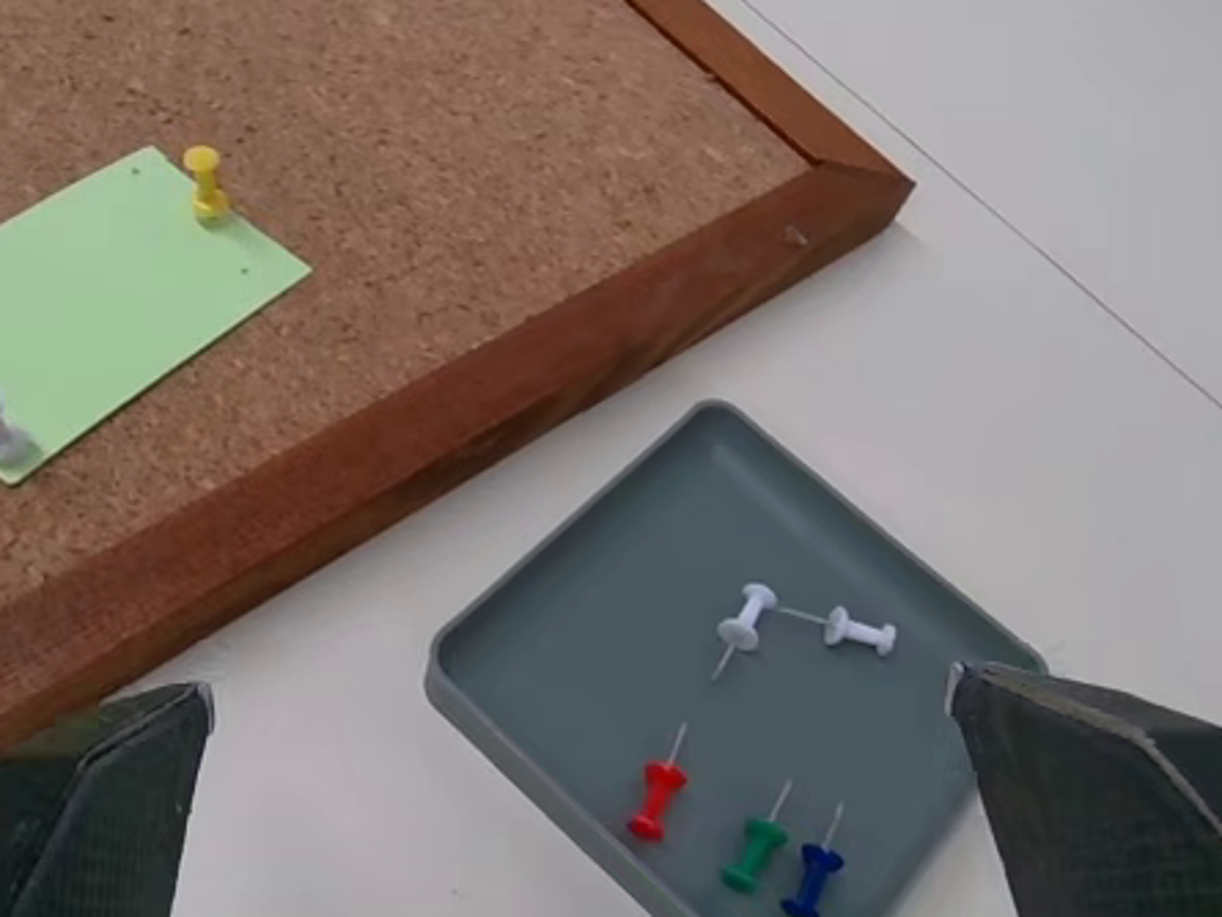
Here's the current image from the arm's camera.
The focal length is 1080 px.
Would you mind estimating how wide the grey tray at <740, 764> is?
about 0.091 meters
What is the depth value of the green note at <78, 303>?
about 0.213 meters
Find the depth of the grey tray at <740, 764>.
about 0.200 meters
